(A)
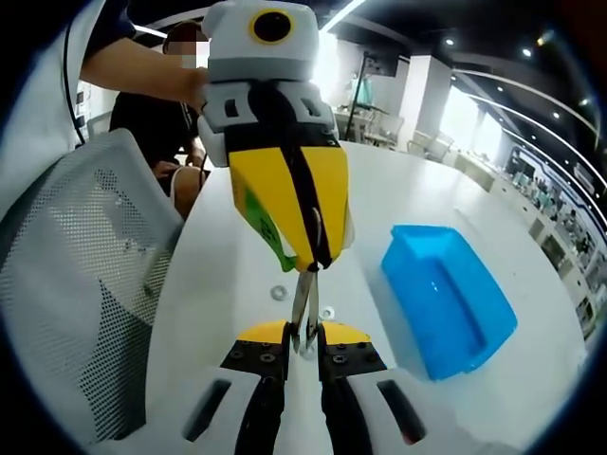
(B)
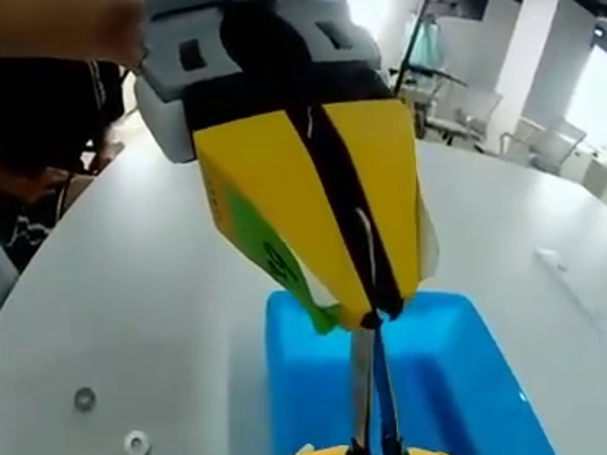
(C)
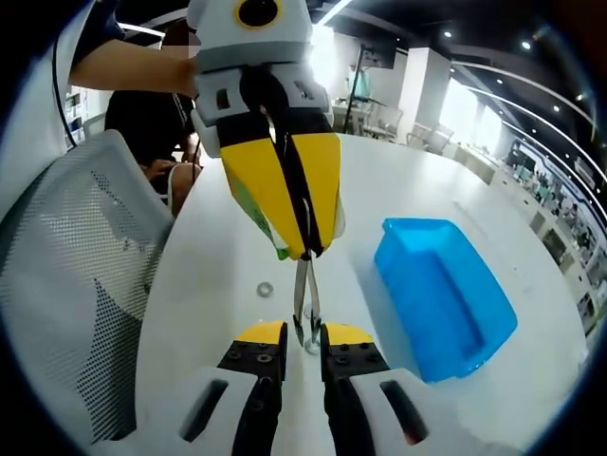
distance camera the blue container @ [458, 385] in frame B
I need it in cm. Approximately 17.3cm.
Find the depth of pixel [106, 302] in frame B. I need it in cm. About 22.8cm from the camera.
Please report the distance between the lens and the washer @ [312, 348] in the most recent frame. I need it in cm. Depth: 13.9cm.
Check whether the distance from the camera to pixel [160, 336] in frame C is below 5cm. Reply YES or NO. NO
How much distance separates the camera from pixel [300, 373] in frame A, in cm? Somewhere near 12.4cm.
